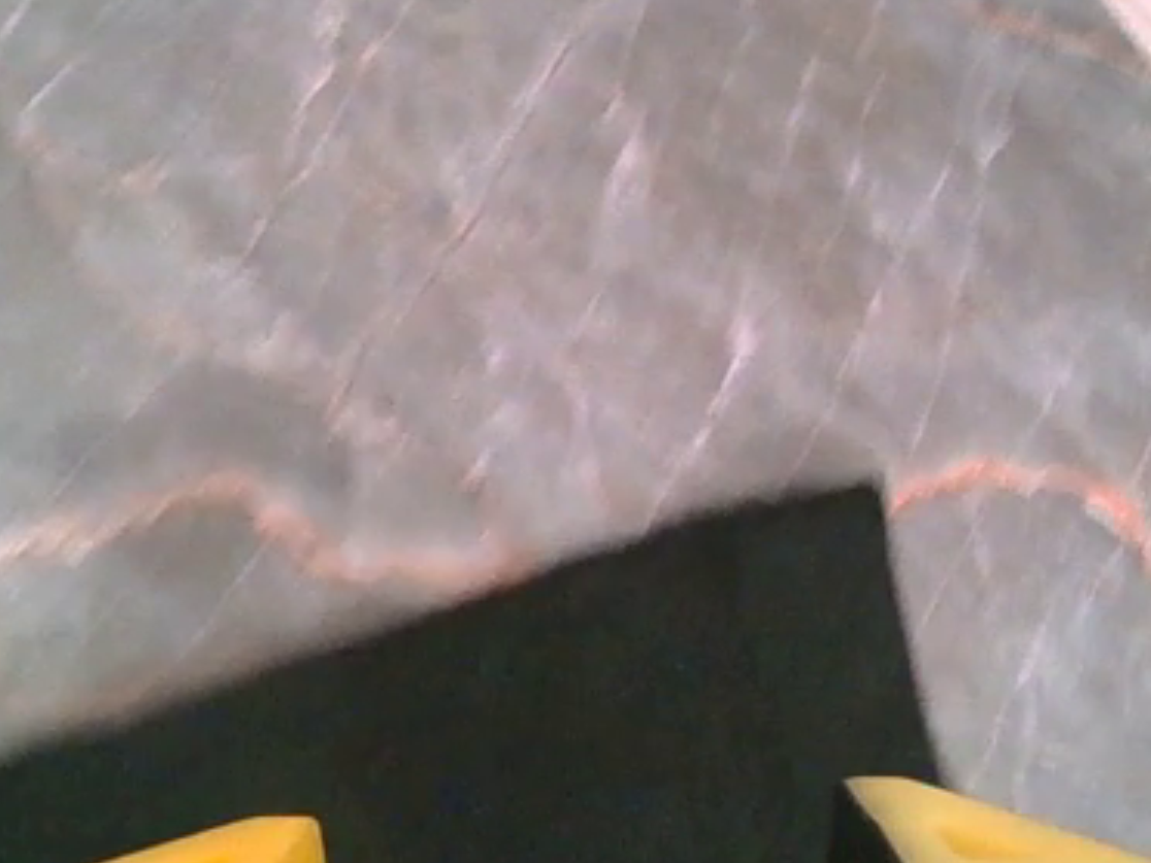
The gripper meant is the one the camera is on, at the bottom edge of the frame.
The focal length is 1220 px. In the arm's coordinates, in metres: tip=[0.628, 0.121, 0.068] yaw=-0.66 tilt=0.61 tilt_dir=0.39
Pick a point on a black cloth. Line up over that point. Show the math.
Black cloth: pixel (570, 777)
Where the gripper would land: (447, 731)
Offset right in the image: about 0.014 m
Offset up in the image: about -0.007 m
Image right, in the arm's axes = (cos(yaw), sin(yaw)) = (cos(-0.66), sin(-0.66)) = (0.790, -0.613)
Image up, in the arm's axes = (-sin(yaw), cos(yaw)) = (0.613, 0.790)
Move = offset right * image right + offset up * image up = 0.014 * (0.790, -0.613) + (-0.007) * (0.613, 0.790) = (0.007, -0.014) m
New position = tip + move = (0.628, 0.121) + (0.007, -0.014) = (0.635, 0.107) m
Distance to move = sqrt(0.007^2 + (-0.014)^2) = 0.016 m
Lined up before moving (within 0.02 m)? 0.016 < 0.02, so yes
